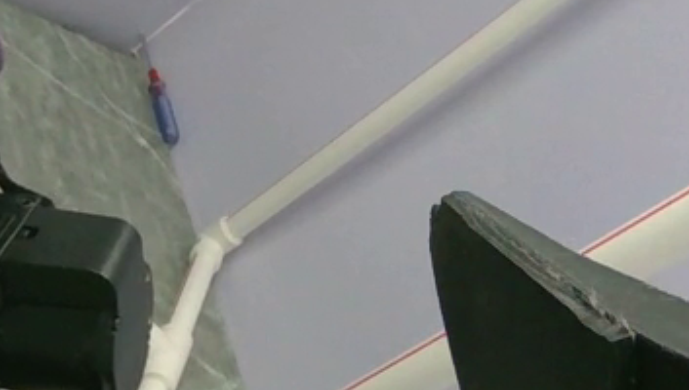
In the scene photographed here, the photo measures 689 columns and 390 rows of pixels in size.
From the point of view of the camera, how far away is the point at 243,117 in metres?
0.921

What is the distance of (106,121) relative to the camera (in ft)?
2.891

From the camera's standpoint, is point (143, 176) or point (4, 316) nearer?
point (4, 316)

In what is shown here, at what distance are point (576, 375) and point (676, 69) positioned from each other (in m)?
0.669

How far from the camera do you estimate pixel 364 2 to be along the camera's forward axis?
874mm

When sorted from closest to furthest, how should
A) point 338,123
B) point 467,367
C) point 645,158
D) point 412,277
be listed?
point 467,367
point 645,158
point 412,277
point 338,123

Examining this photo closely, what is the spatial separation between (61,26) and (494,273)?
2.880 ft

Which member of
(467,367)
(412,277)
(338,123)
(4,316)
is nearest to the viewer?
(467,367)

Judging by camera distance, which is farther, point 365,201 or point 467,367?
point 365,201

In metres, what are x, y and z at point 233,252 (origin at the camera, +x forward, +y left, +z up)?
(0.891, 0.119, -0.059)

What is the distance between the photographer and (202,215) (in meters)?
0.918

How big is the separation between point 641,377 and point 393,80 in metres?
0.762

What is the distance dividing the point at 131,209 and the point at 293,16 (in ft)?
0.907

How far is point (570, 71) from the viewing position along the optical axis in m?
0.753

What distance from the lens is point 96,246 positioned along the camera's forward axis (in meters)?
0.315

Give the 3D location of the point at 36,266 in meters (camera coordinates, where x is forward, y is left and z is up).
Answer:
(0.304, 0.114, -0.027)

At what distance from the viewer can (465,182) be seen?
778mm

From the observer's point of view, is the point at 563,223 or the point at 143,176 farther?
the point at 143,176

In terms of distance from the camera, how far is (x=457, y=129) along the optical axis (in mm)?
793

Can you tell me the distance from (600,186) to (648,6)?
15.7cm

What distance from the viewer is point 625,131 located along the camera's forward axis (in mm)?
720

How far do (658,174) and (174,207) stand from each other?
18.52 inches

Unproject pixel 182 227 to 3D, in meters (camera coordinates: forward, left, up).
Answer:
(0.895, 0.174, -0.034)
